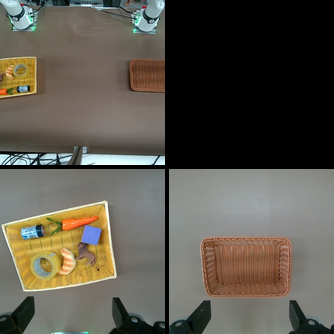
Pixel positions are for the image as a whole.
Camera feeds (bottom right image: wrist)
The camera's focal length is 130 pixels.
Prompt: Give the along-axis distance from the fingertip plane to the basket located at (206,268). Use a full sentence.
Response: To be level with the basket located at (206,268), the gripper must still advance 355 mm.

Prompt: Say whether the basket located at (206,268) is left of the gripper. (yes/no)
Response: yes

